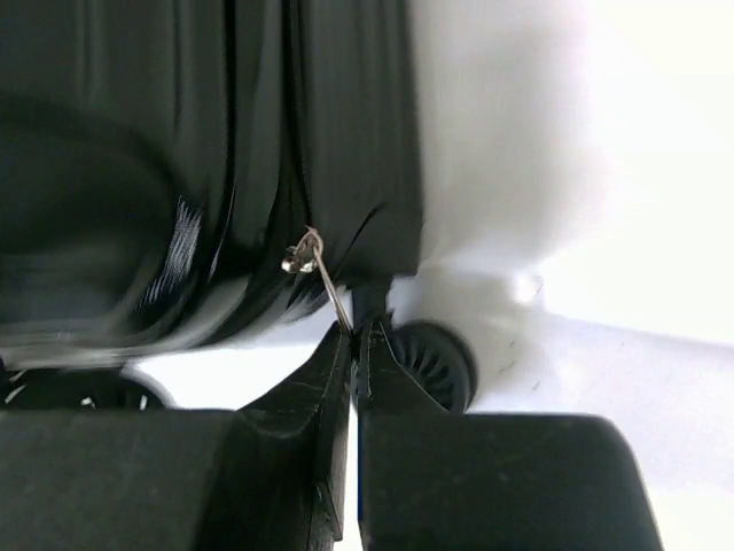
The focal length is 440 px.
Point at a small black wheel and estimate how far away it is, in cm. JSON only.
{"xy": [431, 352], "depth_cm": 21.1}
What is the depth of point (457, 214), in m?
0.225
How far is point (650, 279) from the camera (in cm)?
18.0
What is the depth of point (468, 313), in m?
0.223
